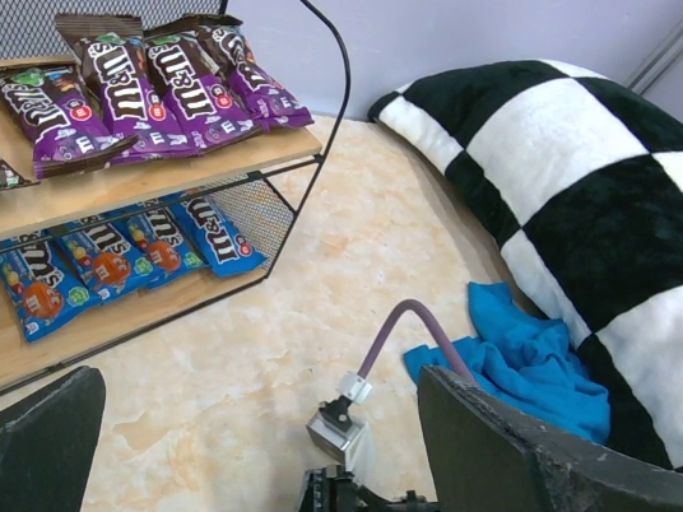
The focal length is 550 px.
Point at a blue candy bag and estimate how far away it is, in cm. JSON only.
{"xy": [50, 296], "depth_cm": 43.3}
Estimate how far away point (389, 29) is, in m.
0.74
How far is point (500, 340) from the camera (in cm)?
58.3
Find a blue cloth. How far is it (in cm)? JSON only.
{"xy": [523, 362], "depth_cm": 55.1}
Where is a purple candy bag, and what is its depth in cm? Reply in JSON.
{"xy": [102, 37], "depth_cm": 37.9}
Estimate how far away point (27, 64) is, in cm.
36.0
